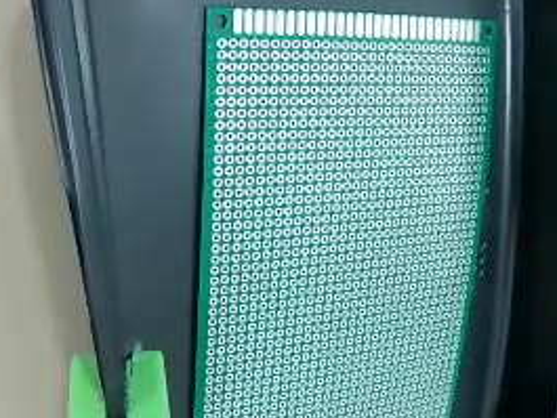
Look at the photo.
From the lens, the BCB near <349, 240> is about seventeen centimetres away.
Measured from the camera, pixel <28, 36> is fourteen centimetres away.
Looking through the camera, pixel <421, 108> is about seventeen centimetres away.
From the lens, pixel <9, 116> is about fourteen centimetres away.
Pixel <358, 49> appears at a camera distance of sixteen centimetres.
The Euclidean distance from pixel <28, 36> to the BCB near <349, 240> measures eight centimetres.
